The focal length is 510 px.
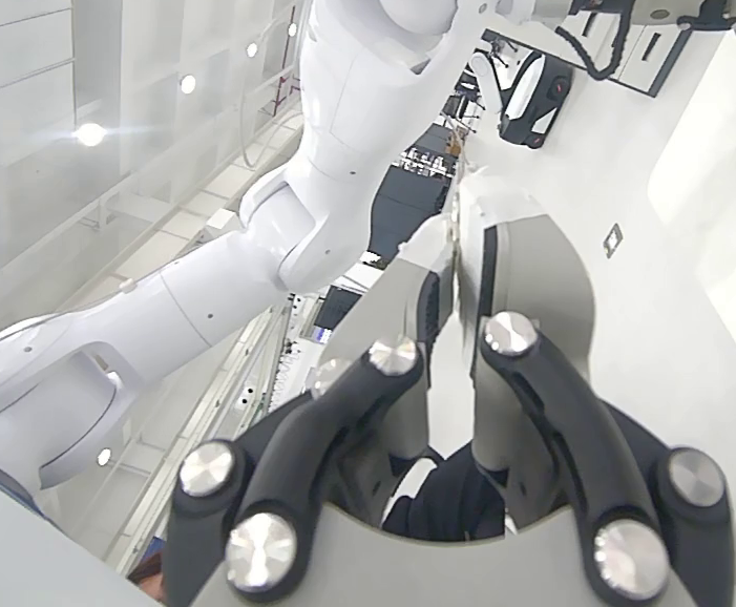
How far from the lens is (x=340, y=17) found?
29.9 centimetres

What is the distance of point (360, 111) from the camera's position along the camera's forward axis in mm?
322

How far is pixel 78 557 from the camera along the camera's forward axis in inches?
14.25

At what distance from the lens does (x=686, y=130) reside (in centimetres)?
44.3

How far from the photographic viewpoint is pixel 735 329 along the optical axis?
33.4cm

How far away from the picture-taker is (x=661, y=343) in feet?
4.648

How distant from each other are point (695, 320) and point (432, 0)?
1358mm

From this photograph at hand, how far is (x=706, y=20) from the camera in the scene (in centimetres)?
26.6

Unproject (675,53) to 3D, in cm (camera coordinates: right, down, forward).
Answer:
(113.2, -90.8, 158.8)

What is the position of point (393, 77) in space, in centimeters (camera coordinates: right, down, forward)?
(1.6, -14.4, 29.9)

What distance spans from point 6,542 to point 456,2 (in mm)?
421

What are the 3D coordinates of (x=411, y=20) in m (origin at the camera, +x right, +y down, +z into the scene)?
(0.026, -0.175, 0.284)

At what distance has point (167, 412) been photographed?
5.264m

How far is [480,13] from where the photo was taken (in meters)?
0.269
